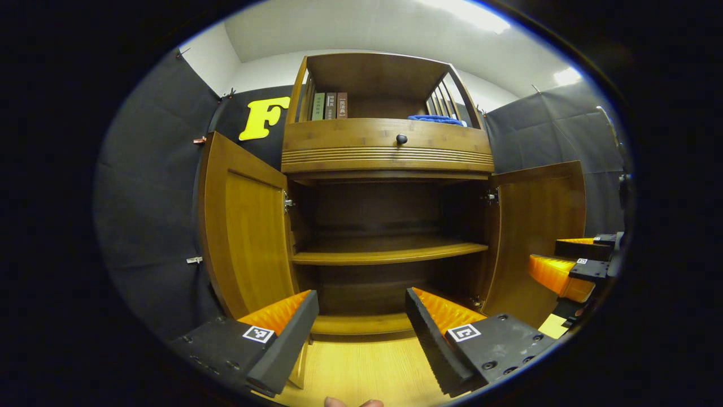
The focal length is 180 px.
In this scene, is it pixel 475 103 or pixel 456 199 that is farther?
pixel 475 103

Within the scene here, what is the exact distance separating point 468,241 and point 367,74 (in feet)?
2.801

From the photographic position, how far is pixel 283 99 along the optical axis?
2.710 ft

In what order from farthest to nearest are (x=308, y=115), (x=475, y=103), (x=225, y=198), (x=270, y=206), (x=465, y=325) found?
1. (x=475, y=103)
2. (x=308, y=115)
3. (x=270, y=206)
4. (x=225, y=198)
5. (x=465, y=325)

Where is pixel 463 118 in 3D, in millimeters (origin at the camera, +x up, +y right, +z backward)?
(707, 736, -994)

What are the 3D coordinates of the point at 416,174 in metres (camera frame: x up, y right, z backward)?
(0.087, 0.134, -0.413)

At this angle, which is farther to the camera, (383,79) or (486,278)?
(383,79)

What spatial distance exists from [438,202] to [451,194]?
0.125m

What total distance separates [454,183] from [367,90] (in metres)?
0.653

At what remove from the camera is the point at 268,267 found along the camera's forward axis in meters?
0.251

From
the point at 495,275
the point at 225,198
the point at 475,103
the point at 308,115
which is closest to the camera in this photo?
the point at 225,198

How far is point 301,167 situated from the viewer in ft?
1.287

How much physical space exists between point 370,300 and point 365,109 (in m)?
1.010

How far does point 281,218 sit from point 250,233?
15.3cm

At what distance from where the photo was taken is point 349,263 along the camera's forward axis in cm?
40.0

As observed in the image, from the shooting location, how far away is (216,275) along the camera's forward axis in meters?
0.114

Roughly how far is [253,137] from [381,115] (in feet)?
2.254

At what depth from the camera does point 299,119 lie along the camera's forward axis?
0.521 m

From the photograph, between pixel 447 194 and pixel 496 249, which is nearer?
pixel 496 249

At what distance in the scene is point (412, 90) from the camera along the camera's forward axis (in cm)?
71.0

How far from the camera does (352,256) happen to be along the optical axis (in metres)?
0.431

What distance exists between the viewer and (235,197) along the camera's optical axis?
17.0 centimetres

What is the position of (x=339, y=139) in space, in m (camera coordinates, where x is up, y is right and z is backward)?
(0.180, -0.050, -0.403)
